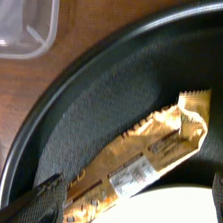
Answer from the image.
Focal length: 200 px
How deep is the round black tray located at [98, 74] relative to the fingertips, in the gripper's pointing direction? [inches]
2.9 in more.

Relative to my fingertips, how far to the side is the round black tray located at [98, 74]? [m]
Approximately 0.030 m left.

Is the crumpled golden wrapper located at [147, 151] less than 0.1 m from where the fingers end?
Yes.

